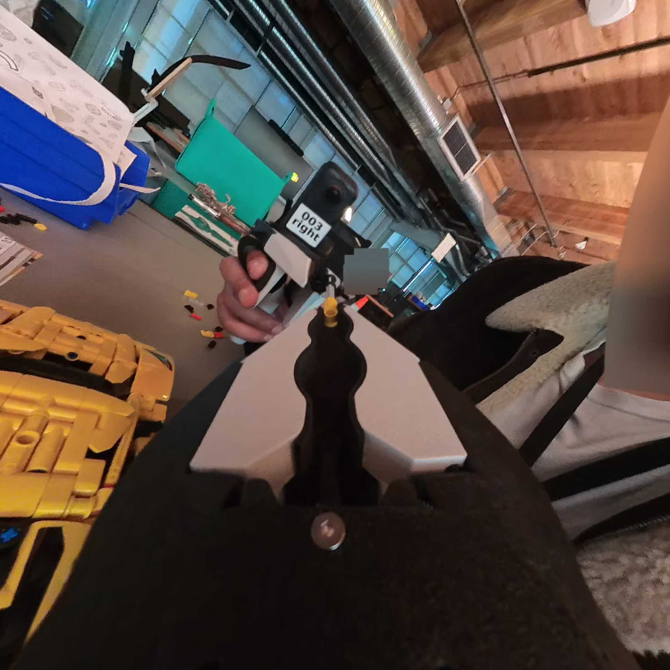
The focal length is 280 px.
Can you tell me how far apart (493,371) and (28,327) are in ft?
1.36

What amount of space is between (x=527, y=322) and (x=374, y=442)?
32.3cm

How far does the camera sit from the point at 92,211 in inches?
14.26

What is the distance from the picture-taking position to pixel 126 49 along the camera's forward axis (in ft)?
6.92

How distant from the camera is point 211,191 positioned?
1.17 metres

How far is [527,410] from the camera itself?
299 mm

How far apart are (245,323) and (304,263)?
12.3 cm

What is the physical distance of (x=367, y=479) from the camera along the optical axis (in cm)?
29.6

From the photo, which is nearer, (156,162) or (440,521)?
(440,521)

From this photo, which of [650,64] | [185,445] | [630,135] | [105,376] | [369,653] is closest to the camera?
[369,653]

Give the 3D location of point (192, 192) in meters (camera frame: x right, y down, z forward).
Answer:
(-0.532, -0.530, 1.047)

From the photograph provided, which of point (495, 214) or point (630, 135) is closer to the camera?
point (630, 135)

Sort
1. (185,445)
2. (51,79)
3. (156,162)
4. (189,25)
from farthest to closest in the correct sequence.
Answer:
(189,25) > (156,162) > (51,79) > (185,445)

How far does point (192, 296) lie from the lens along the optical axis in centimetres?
43.0

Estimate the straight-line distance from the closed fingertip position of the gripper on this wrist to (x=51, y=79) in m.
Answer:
0.55

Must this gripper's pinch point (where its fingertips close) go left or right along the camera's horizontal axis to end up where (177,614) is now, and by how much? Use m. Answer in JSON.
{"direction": "left", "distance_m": 0.023}

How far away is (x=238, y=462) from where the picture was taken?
65mm

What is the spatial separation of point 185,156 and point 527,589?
1501mm

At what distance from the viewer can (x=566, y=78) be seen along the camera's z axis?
2.66 metres

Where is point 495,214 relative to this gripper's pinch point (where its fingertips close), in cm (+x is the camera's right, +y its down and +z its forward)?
(248.3, -184.7, 420.1)

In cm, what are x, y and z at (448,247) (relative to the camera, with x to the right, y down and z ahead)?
(150.8, -116.4, 374.3)

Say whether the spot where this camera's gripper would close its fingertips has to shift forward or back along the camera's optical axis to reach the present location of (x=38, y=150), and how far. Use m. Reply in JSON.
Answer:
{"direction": "forward", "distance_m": 0.162}

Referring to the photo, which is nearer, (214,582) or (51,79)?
(214,582)

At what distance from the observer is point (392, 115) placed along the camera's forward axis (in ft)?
14.84

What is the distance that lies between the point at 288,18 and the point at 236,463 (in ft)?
19.65

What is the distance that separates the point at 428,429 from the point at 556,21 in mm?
3379

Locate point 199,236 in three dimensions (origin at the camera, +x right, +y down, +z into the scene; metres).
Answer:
(-0.334, -0.243, 0.693)
